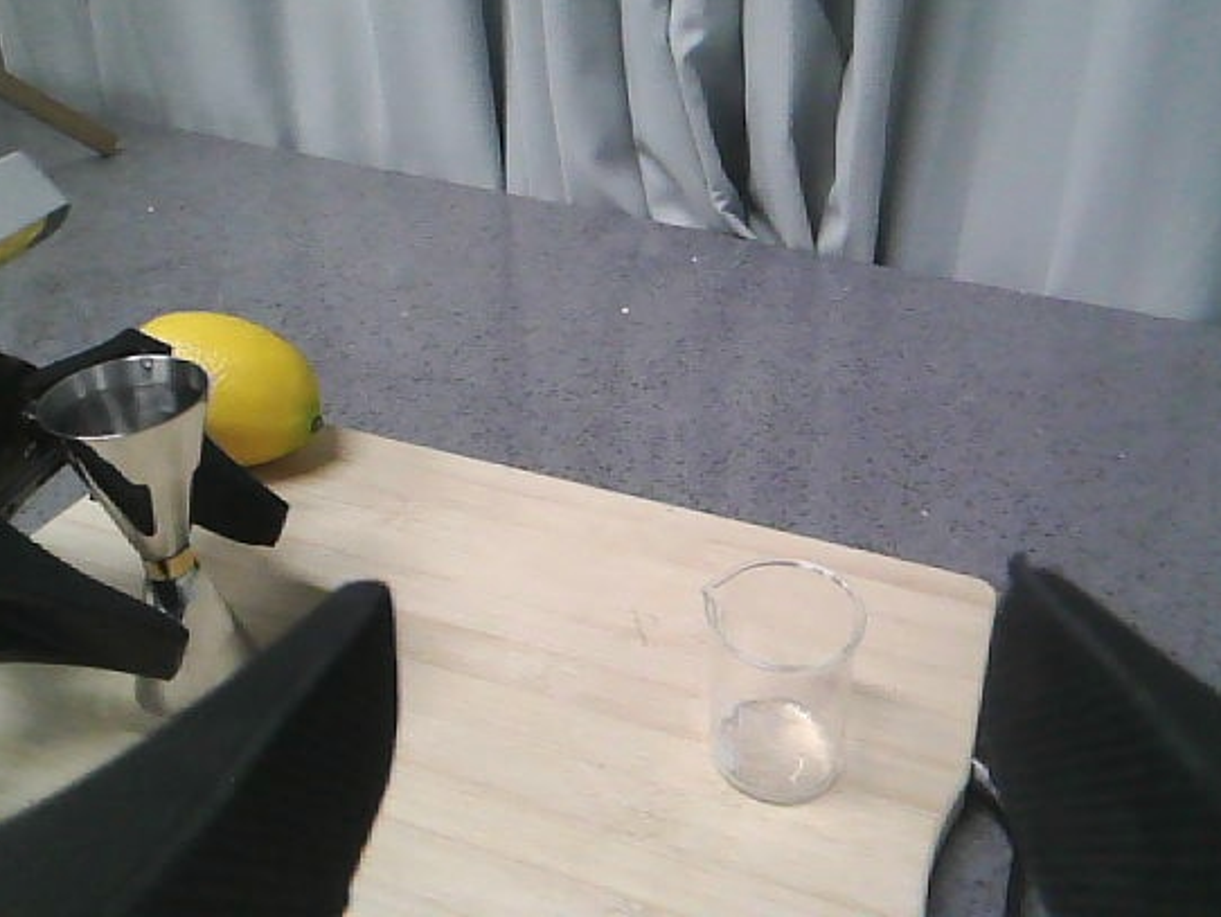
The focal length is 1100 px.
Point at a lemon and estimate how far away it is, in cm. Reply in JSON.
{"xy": [264, 399], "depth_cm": 45.8}
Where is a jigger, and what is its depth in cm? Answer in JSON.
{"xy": [129, 415], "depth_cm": 34.0}
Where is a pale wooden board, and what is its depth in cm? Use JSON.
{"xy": [555, 787], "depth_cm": 34.8}
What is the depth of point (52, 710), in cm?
36.7
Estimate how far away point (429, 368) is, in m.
0.601
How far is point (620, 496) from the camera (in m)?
0.479
